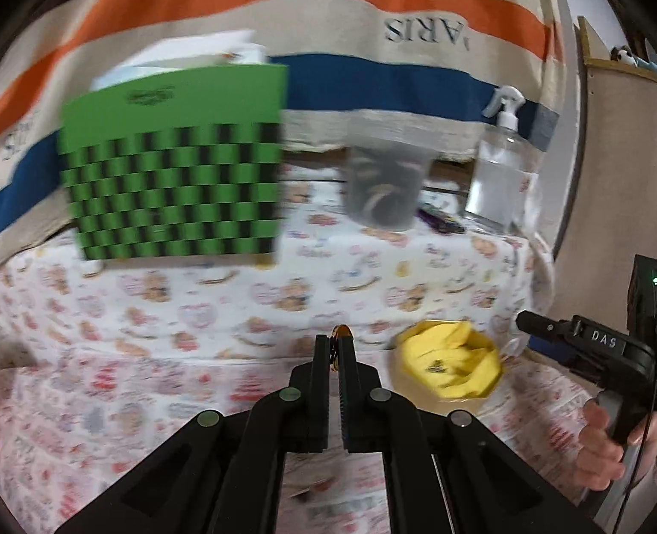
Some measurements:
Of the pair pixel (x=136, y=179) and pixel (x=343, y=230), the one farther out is pixel (x=343, y=230).
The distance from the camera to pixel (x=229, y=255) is 20.7 centimeters.
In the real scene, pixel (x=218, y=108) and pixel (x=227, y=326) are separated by 19.8 centimeters, point to point.
